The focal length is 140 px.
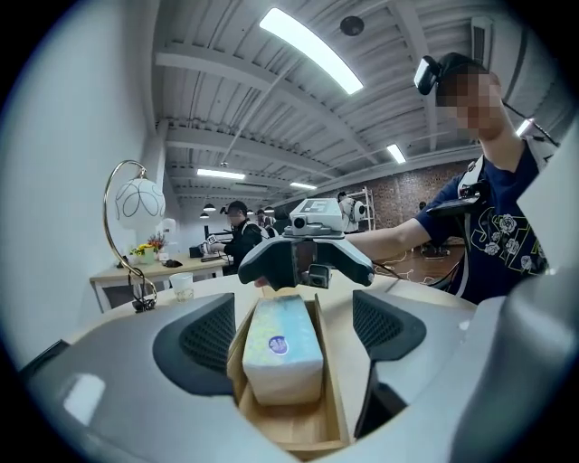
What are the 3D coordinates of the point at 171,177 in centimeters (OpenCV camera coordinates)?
(-347.8, -153.8, 308.1)

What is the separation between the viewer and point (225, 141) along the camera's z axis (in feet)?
7.255

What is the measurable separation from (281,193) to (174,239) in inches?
145.10

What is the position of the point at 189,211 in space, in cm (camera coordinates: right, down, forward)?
(-367.4, -69.8, 426.7)

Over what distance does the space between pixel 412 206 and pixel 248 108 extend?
4630 millimetres

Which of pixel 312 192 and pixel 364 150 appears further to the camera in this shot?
pixel 312 192

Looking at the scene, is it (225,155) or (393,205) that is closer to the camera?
(225,155)

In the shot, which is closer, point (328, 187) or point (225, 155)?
point (225, 155)

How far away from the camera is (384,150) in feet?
9.621

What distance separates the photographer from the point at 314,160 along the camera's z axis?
3.702 m

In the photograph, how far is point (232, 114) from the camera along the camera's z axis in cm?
175.7

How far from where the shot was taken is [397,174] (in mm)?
3361

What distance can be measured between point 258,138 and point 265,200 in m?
2.551

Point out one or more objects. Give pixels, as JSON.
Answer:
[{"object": "tissue pack", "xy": [280, 348]}]

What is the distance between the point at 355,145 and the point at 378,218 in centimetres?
238.8

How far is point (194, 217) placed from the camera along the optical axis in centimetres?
436.6

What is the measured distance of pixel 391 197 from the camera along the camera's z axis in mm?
3560

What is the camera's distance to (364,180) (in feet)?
13.238
